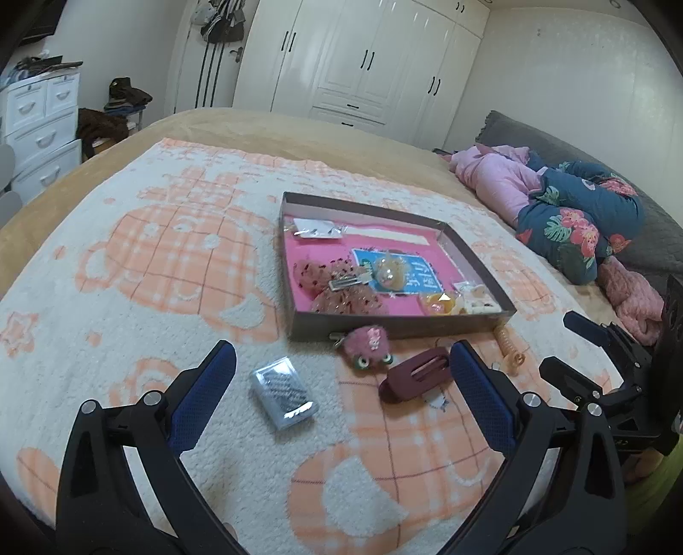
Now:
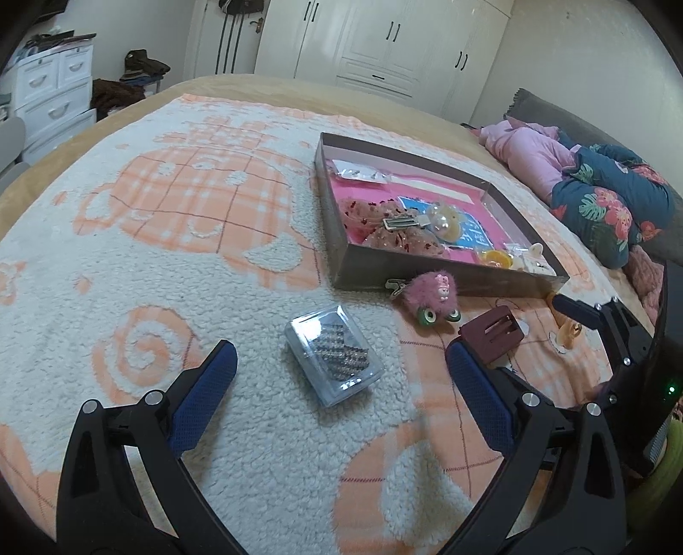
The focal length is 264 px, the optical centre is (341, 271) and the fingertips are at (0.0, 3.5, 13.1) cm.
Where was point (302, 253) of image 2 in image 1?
[264, 312]
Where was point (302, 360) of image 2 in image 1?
[261, 398]
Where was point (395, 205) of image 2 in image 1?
[342, 264]
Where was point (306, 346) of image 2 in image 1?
[264, 388]
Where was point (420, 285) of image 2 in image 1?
[354, 338]
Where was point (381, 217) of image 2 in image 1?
[328, 279]
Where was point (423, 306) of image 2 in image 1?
[357, 355]
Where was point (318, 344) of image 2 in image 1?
[271, 387]
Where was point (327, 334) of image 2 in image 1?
[277, 380]
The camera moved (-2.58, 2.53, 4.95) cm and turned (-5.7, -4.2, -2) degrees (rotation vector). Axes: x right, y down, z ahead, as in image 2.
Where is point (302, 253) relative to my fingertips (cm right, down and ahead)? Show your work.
Match in image 1: (264, 312)
Lens distortion: small
With the camera's turn undone = (264, 312) rotated by (5.7, 4.2, 2) degrees = (284, 283)
Parallax in y = 283 - 253 = 30 px
Pixels from centre = 283 - 271 = 12 px
Depth = (focal length * move down - pixels from centre * move ahead) / parallax = (264 * 2.53 - 12 * 4.95) / 30 = (667.92 - 59.4) / 30 = 608.52 / 30 = 20.3 cm
Right of the camera = (x - centre x) * depth / focal length = (302 - 341) * 20.3 / 264 = -3.0 cm
Down from the camera = (y - centre y) * depth / focal length = (253 - 271) * 20.3 / 264 = -1.4 cm
Offset = (right, down, depth) - fingertips = (-3.0, -1.4, 20.3) - (0.0, 3.5, 13.1) = (-3.0, -4.9, 7.2) cm
If I closed now, would that point be between the fingertips? no
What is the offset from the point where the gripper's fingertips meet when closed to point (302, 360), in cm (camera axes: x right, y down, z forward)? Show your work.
Match in image 1: (261, 398)
Lens distortion: too large to triangulate
Depth ~ 11.6 cm
Right of the camera ~ -1.8 cm
Down from the camera ~ 4.1 cm
Offset = (right, down, depth) - fingertips = (-1.8, 4.1, 11.6) - (0.0, 3.5, 13.1) = (-1.8, 0.6, -1.5) cm
If I closed now, would that point be between the fingertips? yes
